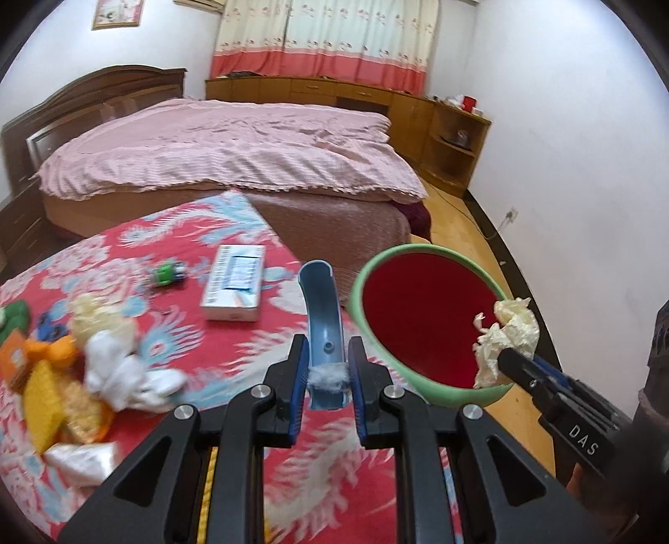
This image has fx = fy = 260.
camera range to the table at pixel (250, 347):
20 centimeters
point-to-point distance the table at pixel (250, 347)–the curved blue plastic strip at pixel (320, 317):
10 centimeters
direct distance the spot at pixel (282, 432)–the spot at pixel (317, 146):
84 centimeters
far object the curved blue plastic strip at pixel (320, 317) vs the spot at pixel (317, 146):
The spot at pixel (317, 146)
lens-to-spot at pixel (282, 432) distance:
6 centimeters
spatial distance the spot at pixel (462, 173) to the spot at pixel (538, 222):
125 centimeters
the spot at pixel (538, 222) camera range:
104 centimeters
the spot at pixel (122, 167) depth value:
66 centimeters
